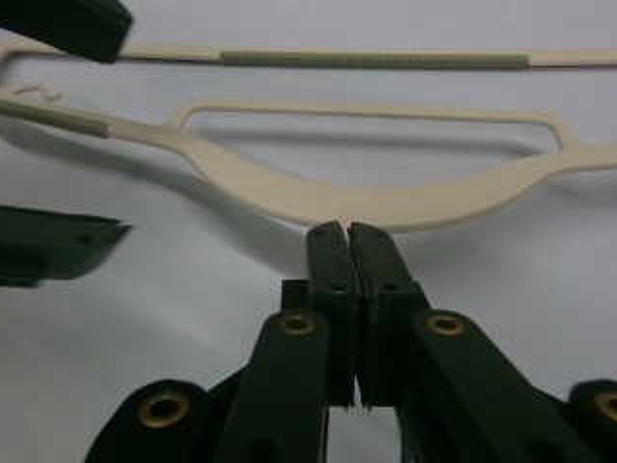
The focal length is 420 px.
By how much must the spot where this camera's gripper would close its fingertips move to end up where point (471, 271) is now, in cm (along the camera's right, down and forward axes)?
(5.0, 0.8, 3.8)

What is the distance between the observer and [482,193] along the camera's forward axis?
0.125 meters

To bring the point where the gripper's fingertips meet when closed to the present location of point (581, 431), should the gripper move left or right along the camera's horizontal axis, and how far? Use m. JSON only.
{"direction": "right", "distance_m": 0.027}

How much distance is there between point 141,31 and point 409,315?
233 millimetres

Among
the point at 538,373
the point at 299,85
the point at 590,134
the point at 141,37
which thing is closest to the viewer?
the point at 538,373

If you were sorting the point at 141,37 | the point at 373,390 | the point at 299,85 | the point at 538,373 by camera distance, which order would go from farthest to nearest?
the point at 141,37 > the point at 299,85 > the point at 538,373 > the point at 373,390

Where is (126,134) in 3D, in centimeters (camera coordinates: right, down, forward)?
(-7.7, -4.1, 17.6)

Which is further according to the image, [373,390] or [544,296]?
[544,296]

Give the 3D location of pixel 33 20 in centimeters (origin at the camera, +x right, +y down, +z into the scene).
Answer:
(-8.9, -6.8, 13.4)

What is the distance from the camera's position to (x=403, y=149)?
18.0 cm

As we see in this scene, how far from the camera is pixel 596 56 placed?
0.191m

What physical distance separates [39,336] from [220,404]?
0.127m

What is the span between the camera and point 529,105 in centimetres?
18.6

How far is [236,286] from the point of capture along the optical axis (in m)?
0.155

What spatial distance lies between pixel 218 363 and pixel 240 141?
0.098 metres

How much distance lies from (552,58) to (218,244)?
0.573 feet

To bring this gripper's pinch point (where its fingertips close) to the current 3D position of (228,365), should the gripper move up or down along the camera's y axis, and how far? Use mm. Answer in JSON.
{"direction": "down", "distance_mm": 39}

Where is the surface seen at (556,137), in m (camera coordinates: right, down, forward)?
(0.103, -0.039, 0.173)

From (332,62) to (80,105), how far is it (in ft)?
0.424

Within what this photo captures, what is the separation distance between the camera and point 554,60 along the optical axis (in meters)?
0.193

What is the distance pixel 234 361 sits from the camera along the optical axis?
5.57 inches

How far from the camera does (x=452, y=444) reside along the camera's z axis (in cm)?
6.0

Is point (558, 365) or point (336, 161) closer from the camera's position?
point (558, 365)

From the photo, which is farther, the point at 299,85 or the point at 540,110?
the point at 299,85

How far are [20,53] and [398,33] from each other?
21.1 centimetres

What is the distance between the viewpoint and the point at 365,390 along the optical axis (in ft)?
0.260

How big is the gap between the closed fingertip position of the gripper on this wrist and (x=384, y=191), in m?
0.028
